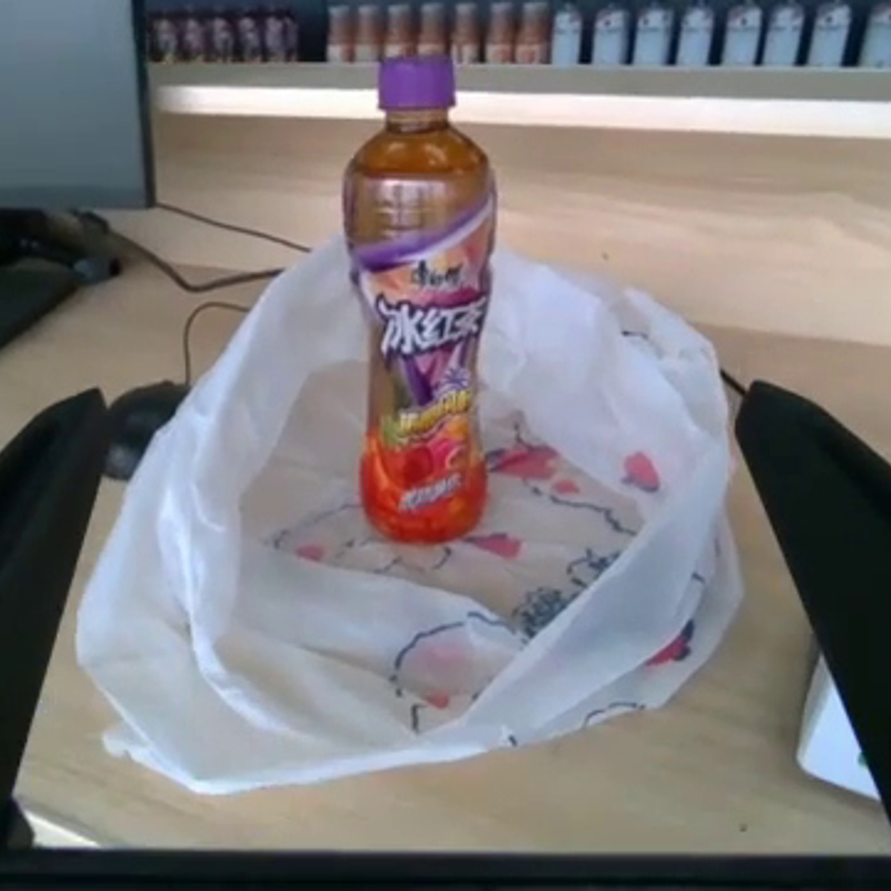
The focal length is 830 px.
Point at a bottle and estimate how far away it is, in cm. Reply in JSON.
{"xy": [419, 181], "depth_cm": 32.3}
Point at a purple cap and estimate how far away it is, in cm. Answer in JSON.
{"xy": [414, 75], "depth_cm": 31.6}
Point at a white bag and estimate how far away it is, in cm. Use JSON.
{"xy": [305, 652], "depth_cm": 34.1}
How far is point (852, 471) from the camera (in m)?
0.097
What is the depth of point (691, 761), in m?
0.303
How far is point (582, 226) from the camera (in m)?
0.620
